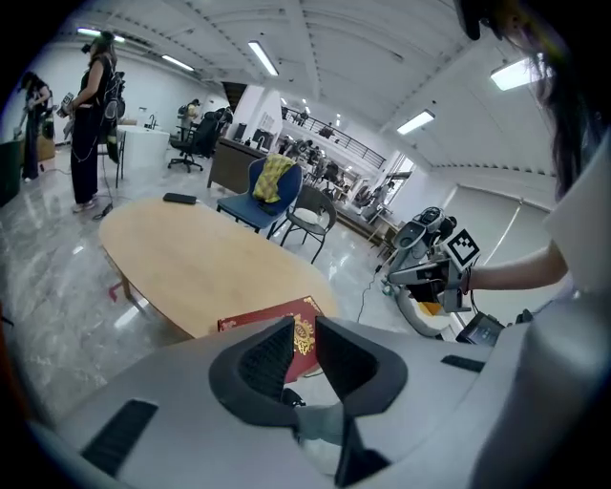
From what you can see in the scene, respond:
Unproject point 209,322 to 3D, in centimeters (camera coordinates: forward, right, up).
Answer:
(28.4, -22.5, -17.9)

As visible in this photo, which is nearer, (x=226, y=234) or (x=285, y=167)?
(x=226, y=234)

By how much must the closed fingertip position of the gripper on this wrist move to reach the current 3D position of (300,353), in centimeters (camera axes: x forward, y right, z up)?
(17.6, -1.7, -19.1)

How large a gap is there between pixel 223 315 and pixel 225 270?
0.155 m

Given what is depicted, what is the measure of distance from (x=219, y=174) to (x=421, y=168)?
475.0cm

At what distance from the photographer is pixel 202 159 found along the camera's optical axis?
2849 mm

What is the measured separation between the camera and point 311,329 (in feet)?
1.141

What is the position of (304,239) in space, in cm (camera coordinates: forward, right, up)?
(178.9, -0.3, 9.6)

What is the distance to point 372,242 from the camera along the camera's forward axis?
11.978ft

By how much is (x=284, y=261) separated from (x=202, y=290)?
0.339m

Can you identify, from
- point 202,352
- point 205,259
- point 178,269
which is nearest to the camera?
point 202,352

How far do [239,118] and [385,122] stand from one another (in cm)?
430.1

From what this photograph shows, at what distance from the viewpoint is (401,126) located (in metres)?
2.004

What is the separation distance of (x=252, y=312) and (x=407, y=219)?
4407 mm

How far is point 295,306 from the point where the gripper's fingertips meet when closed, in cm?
30.4

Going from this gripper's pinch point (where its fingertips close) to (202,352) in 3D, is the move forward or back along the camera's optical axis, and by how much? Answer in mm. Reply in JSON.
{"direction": "back", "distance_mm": 58}

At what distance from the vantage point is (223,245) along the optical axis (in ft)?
1.667

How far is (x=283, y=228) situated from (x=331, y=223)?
69.4cm

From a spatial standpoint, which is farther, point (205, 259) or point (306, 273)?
point (306, 273)

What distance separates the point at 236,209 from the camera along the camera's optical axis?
0.847 metres

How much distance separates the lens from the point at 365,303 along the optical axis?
1501 millimetres

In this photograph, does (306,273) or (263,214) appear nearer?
(306,273)

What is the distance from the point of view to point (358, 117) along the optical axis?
9.373 feet

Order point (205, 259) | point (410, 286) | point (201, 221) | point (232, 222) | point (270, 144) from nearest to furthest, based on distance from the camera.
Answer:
point (410, 286) < point (205, 259) < point (201, 221) < point (232, 222) < point (270, 144)

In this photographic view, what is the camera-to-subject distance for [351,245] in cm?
274.0

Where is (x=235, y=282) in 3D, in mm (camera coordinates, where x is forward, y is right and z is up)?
(415, -213, -109)

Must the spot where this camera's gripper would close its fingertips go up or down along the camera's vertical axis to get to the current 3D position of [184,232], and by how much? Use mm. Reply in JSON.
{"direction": "up", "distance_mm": 108}
